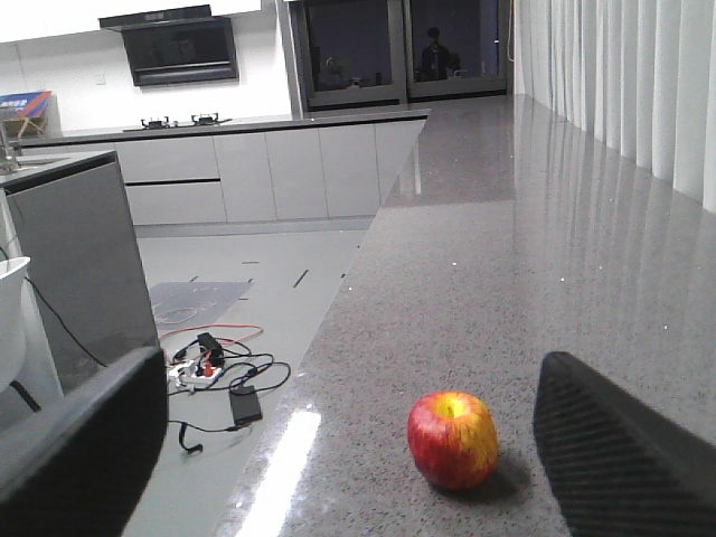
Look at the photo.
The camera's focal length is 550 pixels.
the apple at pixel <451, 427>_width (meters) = 0.067
